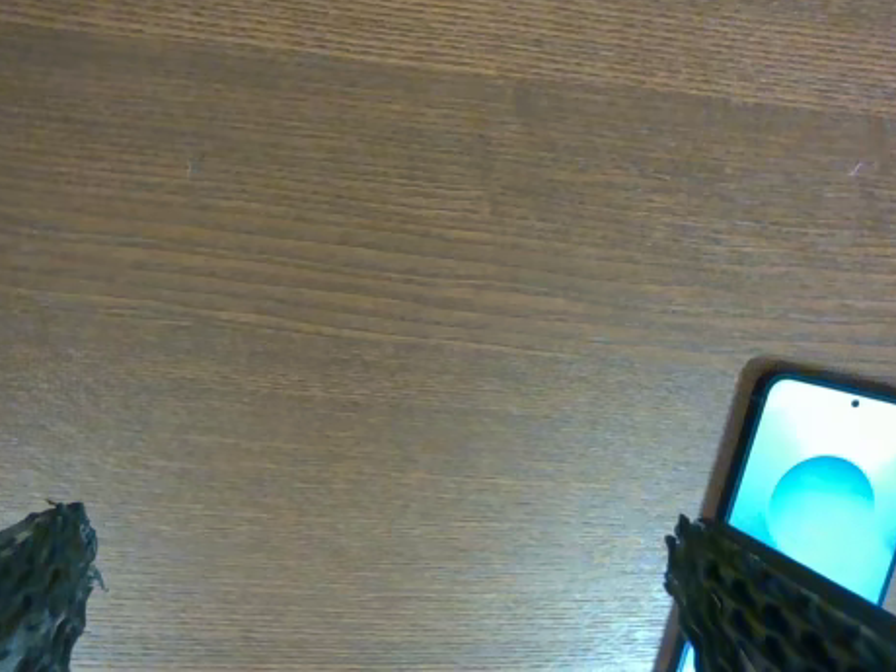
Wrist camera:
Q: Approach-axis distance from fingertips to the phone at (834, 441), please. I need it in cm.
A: 14 centimeters more.
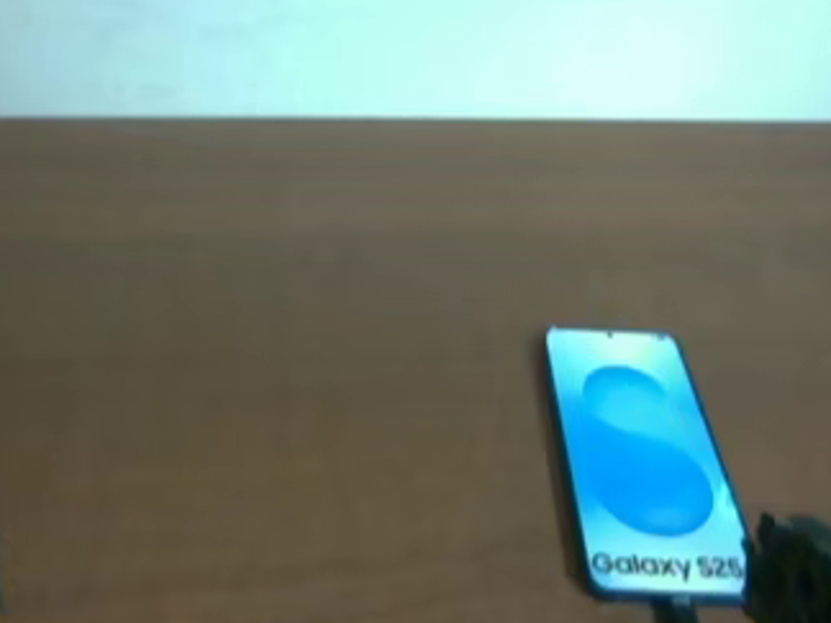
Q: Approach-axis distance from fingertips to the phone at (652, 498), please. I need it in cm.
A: 22 centimeters more.
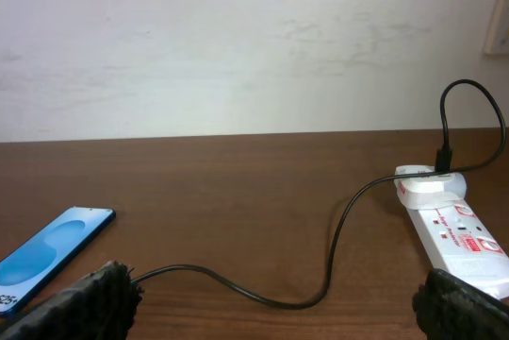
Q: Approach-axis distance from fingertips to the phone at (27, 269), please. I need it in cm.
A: 17 centimeters more.
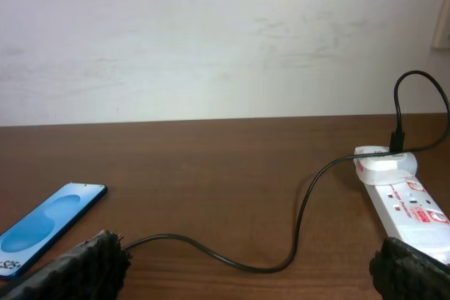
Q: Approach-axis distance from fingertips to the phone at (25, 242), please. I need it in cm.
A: 17 centimeters more.
